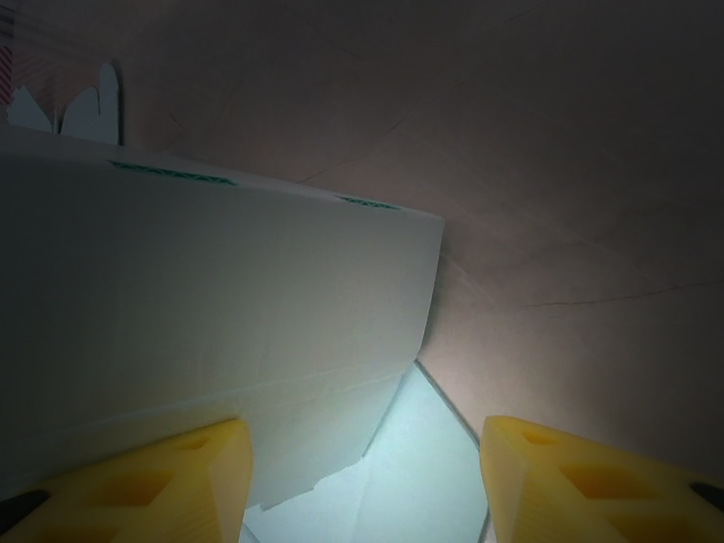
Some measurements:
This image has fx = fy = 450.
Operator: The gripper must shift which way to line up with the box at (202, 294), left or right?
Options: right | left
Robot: left
